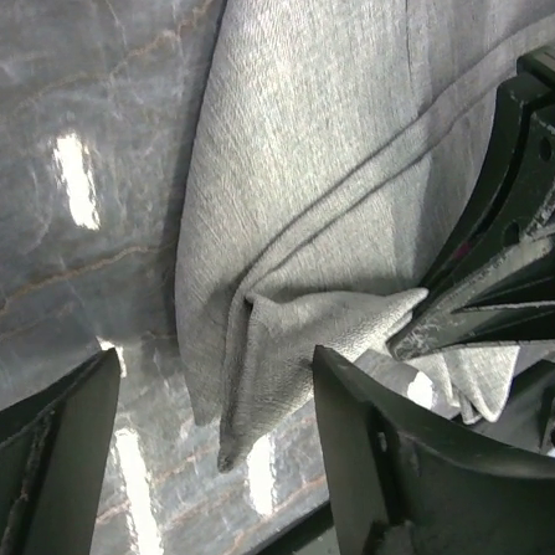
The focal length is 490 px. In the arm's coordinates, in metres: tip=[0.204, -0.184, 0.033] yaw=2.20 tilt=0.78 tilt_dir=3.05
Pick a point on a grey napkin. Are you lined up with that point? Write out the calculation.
Grey napkin: pixel (347, 114)
Spot straight below the gripper: (180, 337)
Error right in the image ≈ 0.072 m
Error up in the image ≈ 0.073 m
Image right, in the arm's axes = (cos(yaw), sin(yaw)) = (cos(2.20), sin(2.20)) = (-0.589, 0.808)
Image up, in the arm's axes = (-sin(yaw), cos(yaw)) = (-0.808, -0.589)
Move = error right * image right + error up * image up = 0.072 * (-0.589, 0.808) + 0.073 * (-0.808, -0.589) = (-0.101, 0.015) m
Goal = tip + move = (0.204, -0.184) + (-0.101, 0.015) = (0.103, -0.169) m
Distance to move = sqrt((-0.101)^2 + 0.015^2) = 0.102 m
Lined up (within 0.02 m)? 0.102 >= 0.02, so no
